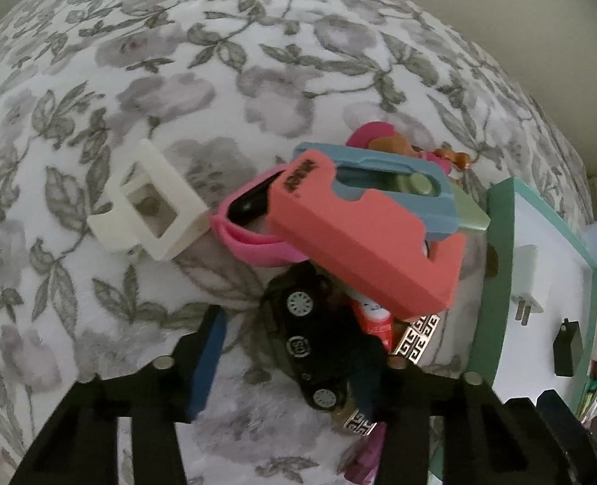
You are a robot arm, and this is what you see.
(1) What's the camera depth reading for the black toy car at column 315, row 344, in centimetres? Round it. Just the number.
Solution: 10
(2) what depth is the spot at pixel column 123, row 295 at
(Unit: centimetres) Round it. Just the number.
Solution: 12
(3) What's the depth of the red-capped tube at column 374, row 318 in this frame, in centimetres? Round it. Just the number.
Solution: 12
(4) Under 10cm from the camera, the spot at pixel column 458, row 48?
Solution: no
(5) Tell me the distance from the viewpoint to the spot at pixel column 223, row 314. (Unit: centimetres) Round it. Just the number.
Solution: 11
(6) Can you measure the black toy car at column 315, row 344 to the red-capped tube at column 374, row 318, in centimetres? Round it. Just the number.
Solution: 3
(7) Say which is more distant from the camera: the spot at pixel column 439, row 380 or the spot at pixel column 121, row 306.
Solution: spot at pixel column 121, row 306
